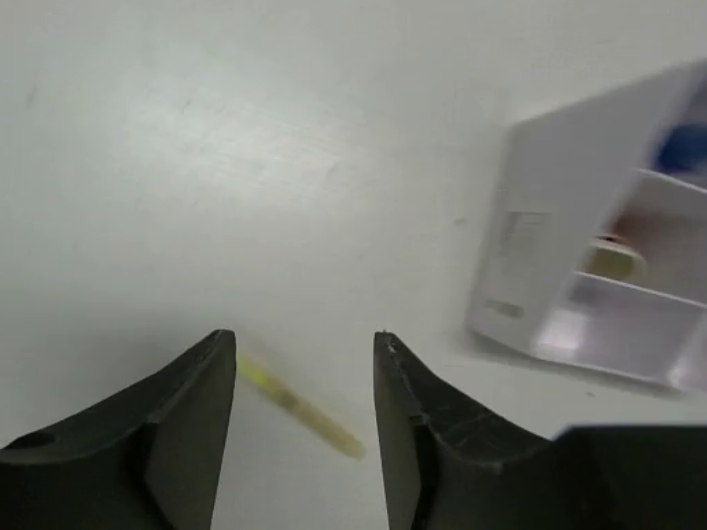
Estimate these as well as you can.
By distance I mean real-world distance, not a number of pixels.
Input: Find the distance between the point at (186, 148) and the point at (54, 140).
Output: 6.9 cm
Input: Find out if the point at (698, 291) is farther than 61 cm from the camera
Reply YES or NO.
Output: NO
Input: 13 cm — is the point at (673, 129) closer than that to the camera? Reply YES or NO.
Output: NO
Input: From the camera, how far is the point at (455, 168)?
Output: 35.4 cm
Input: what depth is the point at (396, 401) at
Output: 10.2 cm
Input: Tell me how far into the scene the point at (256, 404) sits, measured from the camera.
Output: 32.3 cm
